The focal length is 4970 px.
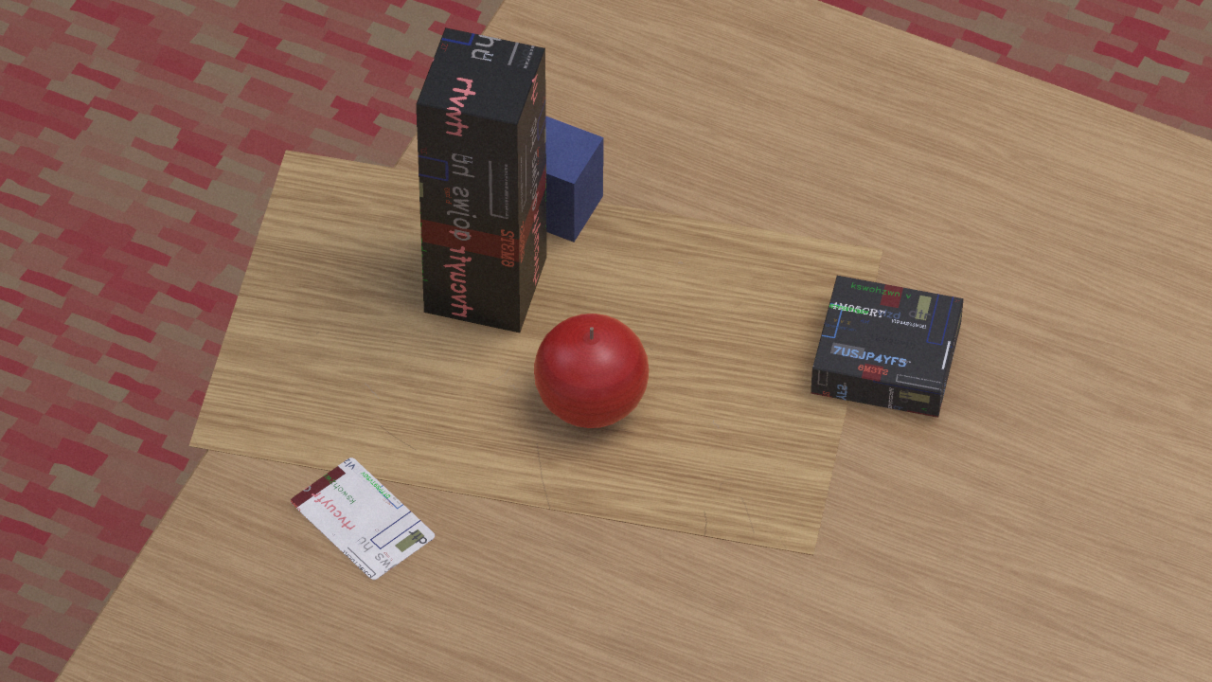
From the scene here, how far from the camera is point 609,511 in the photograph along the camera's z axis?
10.636ft

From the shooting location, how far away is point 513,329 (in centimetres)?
333.0

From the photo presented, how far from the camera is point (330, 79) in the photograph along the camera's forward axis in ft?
15.27

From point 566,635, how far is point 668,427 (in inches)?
7.03

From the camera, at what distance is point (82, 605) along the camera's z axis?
4285 mm

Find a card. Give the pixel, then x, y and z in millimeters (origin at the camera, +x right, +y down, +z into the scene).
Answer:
(363,518), at (-158, 116, 3237)

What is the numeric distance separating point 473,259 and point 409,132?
134.4cm

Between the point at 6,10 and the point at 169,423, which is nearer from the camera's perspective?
the point at 169,423

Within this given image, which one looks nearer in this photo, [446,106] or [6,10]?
[446,106]

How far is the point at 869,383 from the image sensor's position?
3.28 meters

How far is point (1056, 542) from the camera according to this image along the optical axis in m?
3.23

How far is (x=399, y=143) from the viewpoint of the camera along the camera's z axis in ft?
15.11

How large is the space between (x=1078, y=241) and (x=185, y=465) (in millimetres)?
1224

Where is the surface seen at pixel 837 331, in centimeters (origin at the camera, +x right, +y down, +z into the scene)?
(15.4, -0.7, 329.9)

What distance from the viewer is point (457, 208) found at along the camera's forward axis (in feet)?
10.64

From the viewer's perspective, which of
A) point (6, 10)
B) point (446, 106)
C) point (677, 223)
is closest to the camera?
point (446, 106)

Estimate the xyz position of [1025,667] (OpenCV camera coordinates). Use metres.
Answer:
(0.268, 0.208, 3.170)

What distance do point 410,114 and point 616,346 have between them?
1417mm
